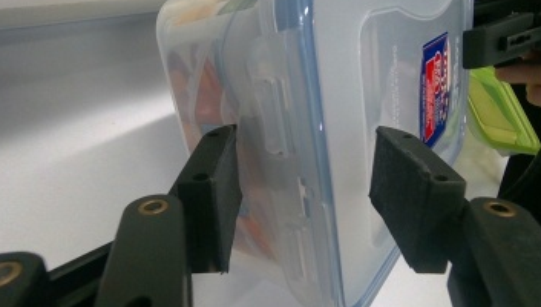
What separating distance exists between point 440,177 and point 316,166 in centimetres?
3.5

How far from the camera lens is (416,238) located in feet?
0.266

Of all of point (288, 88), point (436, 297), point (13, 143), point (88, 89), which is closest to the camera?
point (288, 88)

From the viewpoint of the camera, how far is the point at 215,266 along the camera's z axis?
0.276 ft

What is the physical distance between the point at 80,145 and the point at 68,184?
0.061ft

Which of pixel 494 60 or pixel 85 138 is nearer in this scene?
pixel 85 138

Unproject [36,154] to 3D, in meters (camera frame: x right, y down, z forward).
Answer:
(-0.091, 0.000, 0.133)

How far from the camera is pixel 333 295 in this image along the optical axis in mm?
116

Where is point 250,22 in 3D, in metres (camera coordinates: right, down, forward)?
(-0.006, -0.040, 0.102)

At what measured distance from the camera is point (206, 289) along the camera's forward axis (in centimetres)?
14.4

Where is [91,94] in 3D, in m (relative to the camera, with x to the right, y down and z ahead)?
(-0.082, -0.027, 0.155)

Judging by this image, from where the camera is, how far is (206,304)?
0.464 ft

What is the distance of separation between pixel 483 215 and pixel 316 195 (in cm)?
4.7

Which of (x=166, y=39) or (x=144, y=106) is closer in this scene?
(x=166, y=39)

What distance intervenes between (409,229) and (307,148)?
1.43 inches

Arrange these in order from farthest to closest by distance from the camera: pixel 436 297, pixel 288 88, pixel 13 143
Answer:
pixel 436 297
pixel 13 143
pixel 288 88

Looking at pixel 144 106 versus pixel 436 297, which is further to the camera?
pixel 436 297

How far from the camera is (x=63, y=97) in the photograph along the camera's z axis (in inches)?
5.84

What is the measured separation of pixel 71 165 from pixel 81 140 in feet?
0.040

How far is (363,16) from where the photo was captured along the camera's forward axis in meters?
0.116

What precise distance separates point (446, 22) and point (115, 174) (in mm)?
196

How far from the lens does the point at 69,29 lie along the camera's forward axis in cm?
16.4

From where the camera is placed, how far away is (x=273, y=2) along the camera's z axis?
0.297ft
